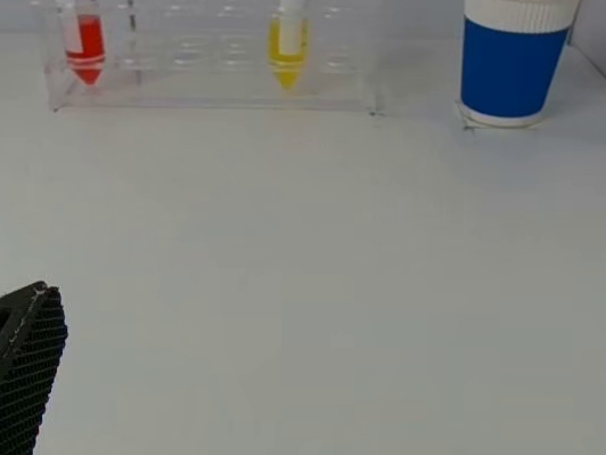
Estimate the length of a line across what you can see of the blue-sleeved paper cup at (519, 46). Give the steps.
Physical size: about 6.3 cm
Edges: (464, 44), (562, 49)
Apparent size = sqrt((562 - 464)^2 + (49 - 44)^2) = 98 px
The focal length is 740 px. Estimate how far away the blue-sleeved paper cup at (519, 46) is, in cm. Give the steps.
Distance = focal length * physical size / apparent size = 740 * 6.3 / 98 = 47.6 cm
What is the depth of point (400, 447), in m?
0.28
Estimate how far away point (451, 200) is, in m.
0.44
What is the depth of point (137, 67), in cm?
55.7
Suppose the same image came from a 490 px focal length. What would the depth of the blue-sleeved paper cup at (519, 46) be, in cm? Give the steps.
Distance = focal length * physical size / apparent size = 490 * 6.3 / 98 = 31.5 cm
